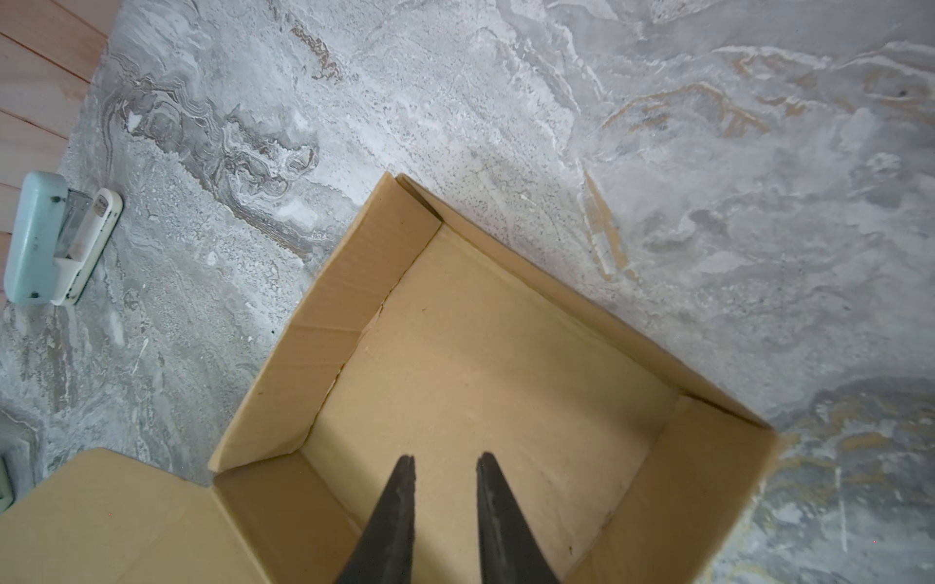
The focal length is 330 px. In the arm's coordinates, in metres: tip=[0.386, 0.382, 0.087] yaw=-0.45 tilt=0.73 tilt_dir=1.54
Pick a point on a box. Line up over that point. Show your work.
Box: pixel (443, 355)
Spot straight below the gripper: (499, 426)
Gap right in the image ≈ -0.029 m
Gap up in the image ≈ 0.032 m
Image right, in the arm's axes = (cos(yaw), sin(yaw)) = (cos(-0.45), sin(-0.45)) = (0.900, -0.435)
Image up, in the arm's axes = (-sin(yaw), cos(yaw)) = (0.435, 0.900)
Move = gap right · image right + gap up · image up = -0.029 · (0.900, -0.435) + 0.032 · (0.435, 0.900) = (-0.012, 0.041) m
Target = tip + move = (0.386, 0.382) + (-0.012, 0.041) = (0.374, 0.423) m
Distance to move = √((-0.012)² + 0.041²) = 0.043 m
Already lined up (within 0.02 m)? 0.043 ≥ 0.02, so no
